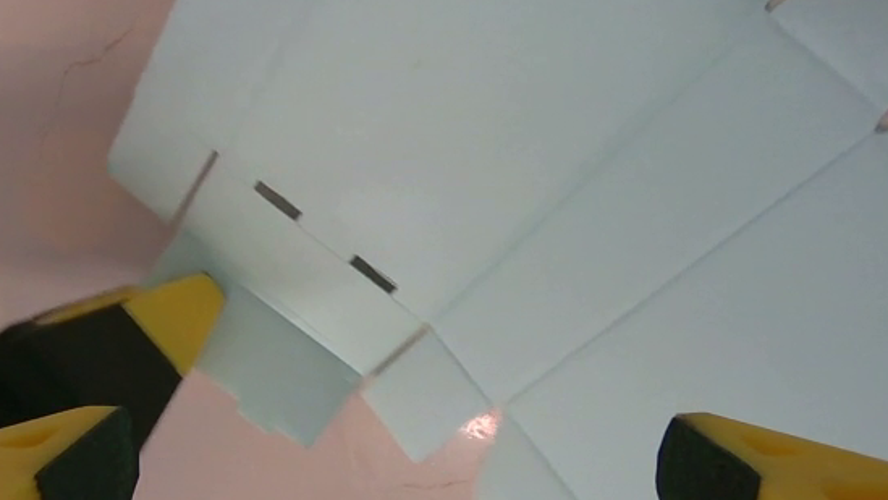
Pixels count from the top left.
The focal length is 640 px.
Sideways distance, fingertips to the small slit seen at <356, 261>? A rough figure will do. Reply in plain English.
That's 16 millimetres left.
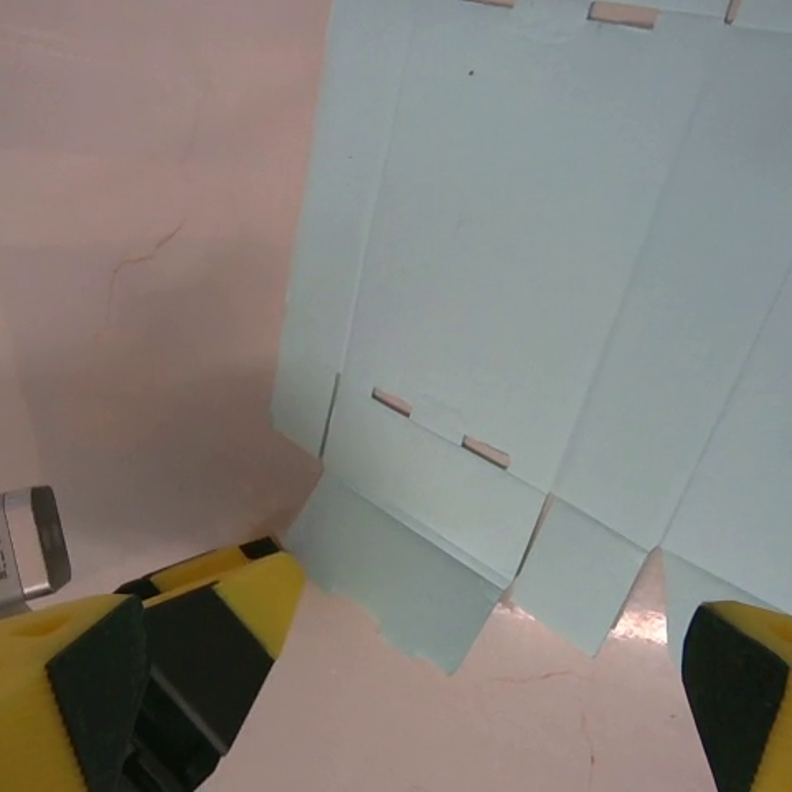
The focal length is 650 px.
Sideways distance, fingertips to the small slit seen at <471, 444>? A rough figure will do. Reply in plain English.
That's 21 millimetres right.
